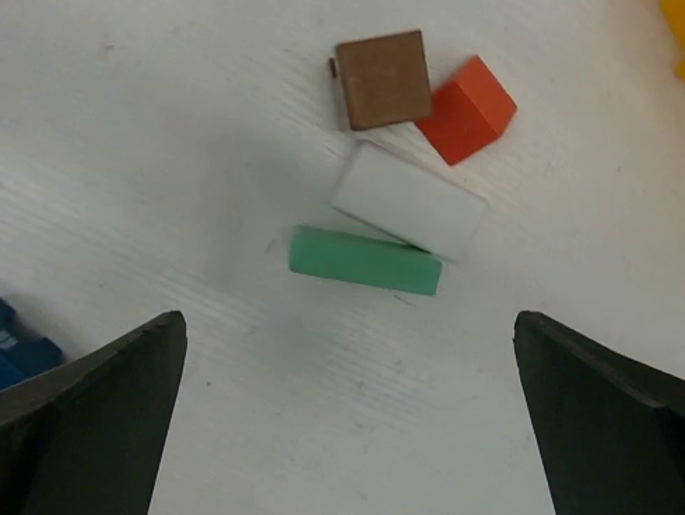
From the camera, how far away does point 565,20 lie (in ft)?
0.726

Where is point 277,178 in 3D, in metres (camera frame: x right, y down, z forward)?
(-0.027, -0.033, 0.228)

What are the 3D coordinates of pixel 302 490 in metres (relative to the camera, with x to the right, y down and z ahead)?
(-0.019, 0.108, 0.258)

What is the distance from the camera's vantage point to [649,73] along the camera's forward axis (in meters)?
0.228

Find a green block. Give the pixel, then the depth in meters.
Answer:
[365,259], 0.212 meters

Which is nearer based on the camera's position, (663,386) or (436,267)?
(663,386)

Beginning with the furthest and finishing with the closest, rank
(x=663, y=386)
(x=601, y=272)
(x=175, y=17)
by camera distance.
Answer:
(x=601, y=272) > (x=175, y=17) > (x=663, y=386)

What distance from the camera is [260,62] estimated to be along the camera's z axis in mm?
218

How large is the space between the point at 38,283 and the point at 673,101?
0.280 metres

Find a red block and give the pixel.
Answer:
[466, 111]

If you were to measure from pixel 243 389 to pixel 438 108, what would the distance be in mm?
147

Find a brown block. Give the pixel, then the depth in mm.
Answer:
(383, 79), 181 mm

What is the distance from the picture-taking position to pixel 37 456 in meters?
0.082

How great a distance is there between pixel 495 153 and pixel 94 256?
17.4 centimetres

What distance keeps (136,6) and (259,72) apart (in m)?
0.052

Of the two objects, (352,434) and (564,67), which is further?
(352,434)

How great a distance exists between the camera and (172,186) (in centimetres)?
22.5

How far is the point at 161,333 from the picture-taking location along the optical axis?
13.3cm

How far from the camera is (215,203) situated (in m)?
0.228

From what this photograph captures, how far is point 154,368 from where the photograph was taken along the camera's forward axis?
0.128 meters

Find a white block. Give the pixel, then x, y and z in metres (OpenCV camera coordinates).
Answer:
[408,202], at (0.028, -0.023, 0.227)
